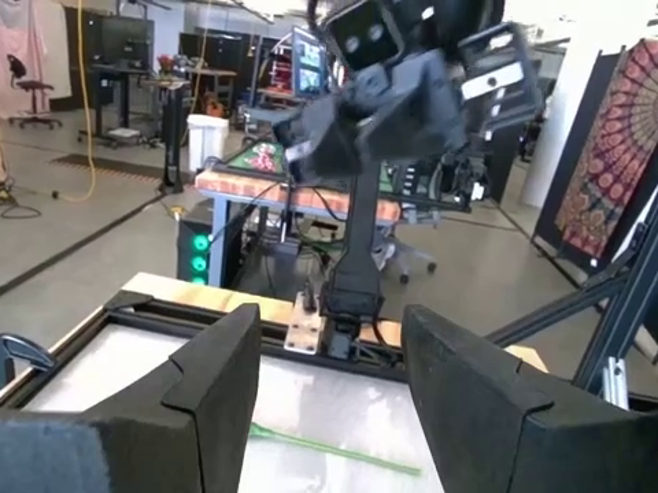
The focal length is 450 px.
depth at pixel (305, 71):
3.02 metres.
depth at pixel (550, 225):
3.96 metres.
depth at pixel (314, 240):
2.76 metres.
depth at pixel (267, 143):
2.29 metres.
